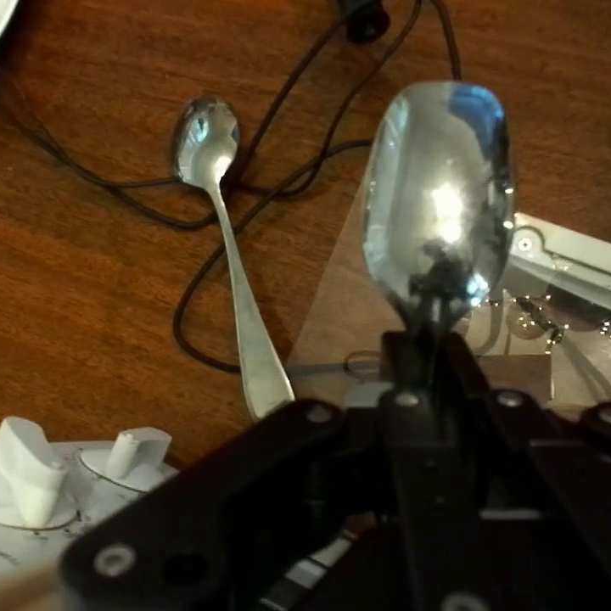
Input: Tell me the actual length of the silver spoon at (439, 183).
Output: The true length of the silver spoon at (439, 183), not its pixel size, is 6.5 centimeters.
Input: The silver spoon at (439, 183): how wide?
Output: For the silver spoon at (439, 183), the width is 3.6 centimeters.
Input: What's the depth of the silver spoon at (439, 183) in this frame?
Output: Relative to the camera, the silver spoon at (439, 183) sits at a depth of 15.0 centimeters.
